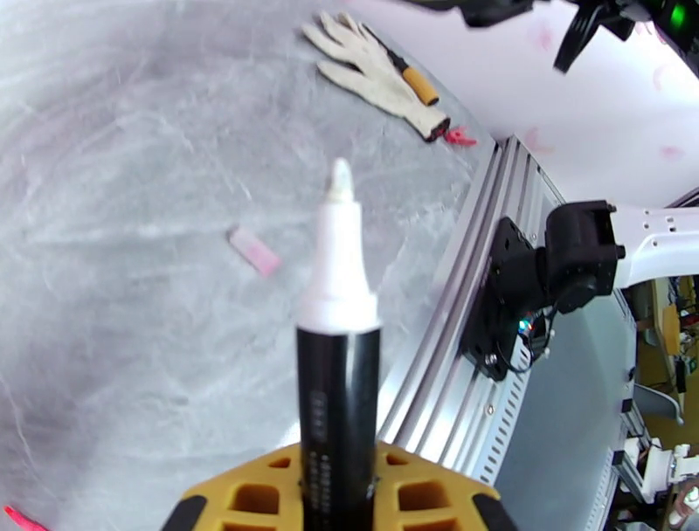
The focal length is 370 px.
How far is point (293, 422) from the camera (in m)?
0.23
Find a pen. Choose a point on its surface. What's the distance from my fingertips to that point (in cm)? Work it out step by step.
Where the fingertips would meet: at (350, 454), depth ~ 9.0 cm
Pen: at (338, 327), depth ~ 5.4 cm
Ahead = object depth - fingertip depth = 5.4 - 9.0 = -3.6 cm
Right of the fingertips ~ -0.3 cm
Down from the fingertips ~ -4.1 cm
Total distance = sqrt(ahead**2 + right**2 + down**2) = sqrt((-3.6)**2 + (-0.3)**2 + (-4.1)**2) = 5.5 cm
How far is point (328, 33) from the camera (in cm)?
37.1
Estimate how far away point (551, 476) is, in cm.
35.1
